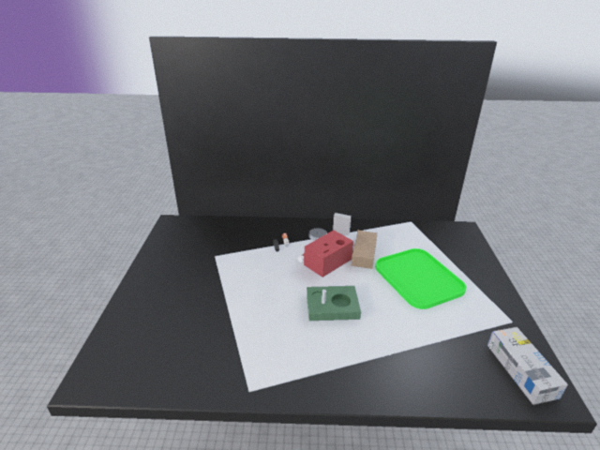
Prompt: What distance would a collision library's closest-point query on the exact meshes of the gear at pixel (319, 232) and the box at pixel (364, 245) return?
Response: 7.4 cm

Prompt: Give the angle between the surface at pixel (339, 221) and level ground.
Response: 89 deg

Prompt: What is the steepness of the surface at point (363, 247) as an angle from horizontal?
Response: 0 deg

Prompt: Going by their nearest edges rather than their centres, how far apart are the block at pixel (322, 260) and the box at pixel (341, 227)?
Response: 6.8 cm

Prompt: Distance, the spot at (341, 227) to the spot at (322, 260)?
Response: 18.2 cm

